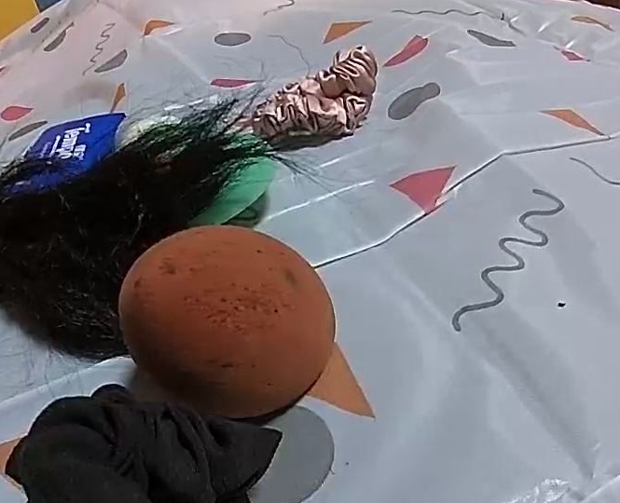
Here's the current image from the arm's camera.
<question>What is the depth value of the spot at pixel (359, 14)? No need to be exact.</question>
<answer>40 cm.</answer>
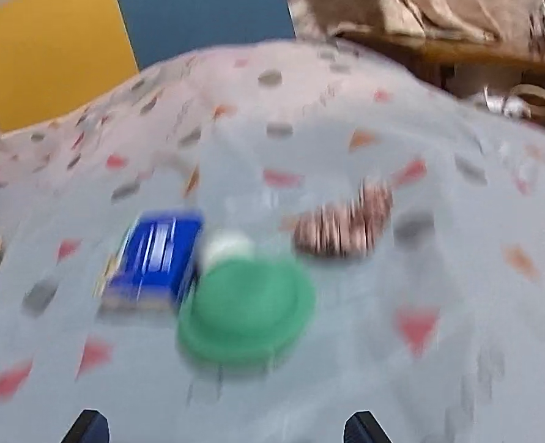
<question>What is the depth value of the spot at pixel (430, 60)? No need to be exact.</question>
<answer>69 cm.</answer>
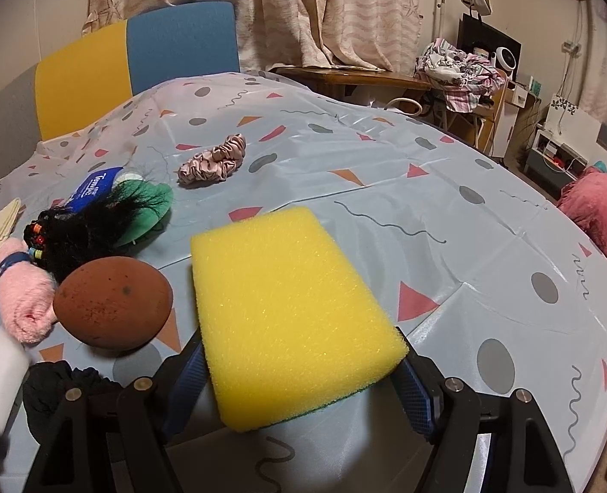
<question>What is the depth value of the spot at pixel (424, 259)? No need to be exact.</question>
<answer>16 cm.</answer>
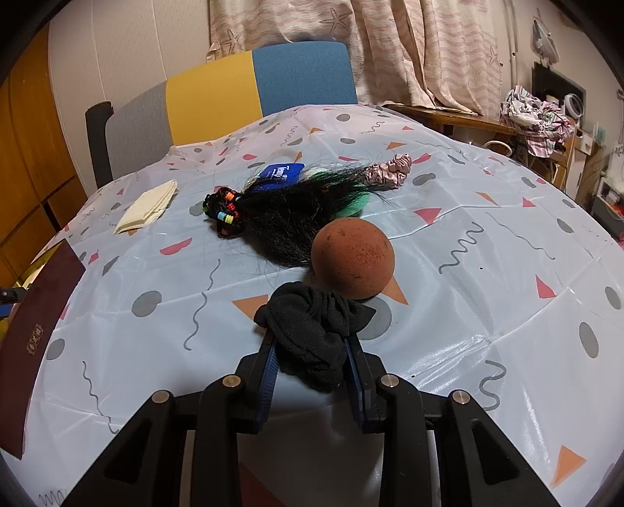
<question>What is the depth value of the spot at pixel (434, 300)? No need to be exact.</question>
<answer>13 cm.</answer>
